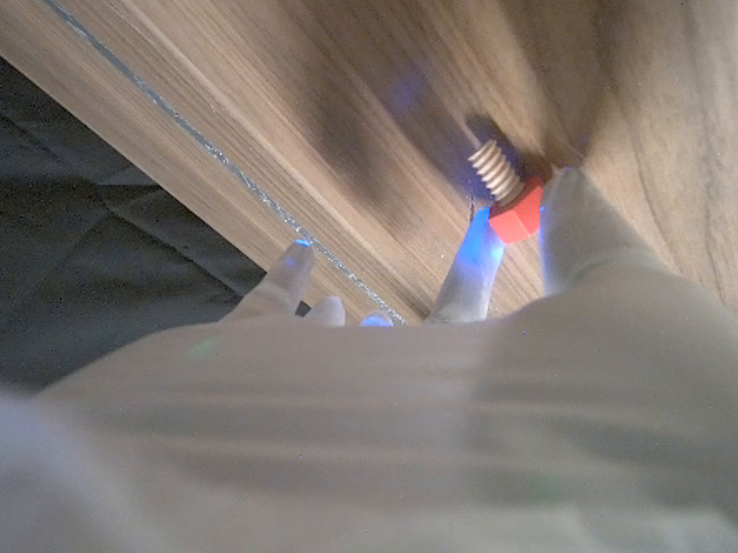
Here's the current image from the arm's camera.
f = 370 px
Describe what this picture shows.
A pale, hand-like gripper holds a small red and tan object with a threaded end next to a wood-grain surface, with dark creased fabric off to the left.
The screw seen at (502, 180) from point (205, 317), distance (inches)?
20.1 in.
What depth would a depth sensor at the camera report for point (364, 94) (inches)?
6.5 in.
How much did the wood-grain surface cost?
Can't tell from the photo.
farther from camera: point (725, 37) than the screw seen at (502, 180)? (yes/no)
No.
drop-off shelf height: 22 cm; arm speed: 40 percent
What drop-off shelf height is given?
22 cm
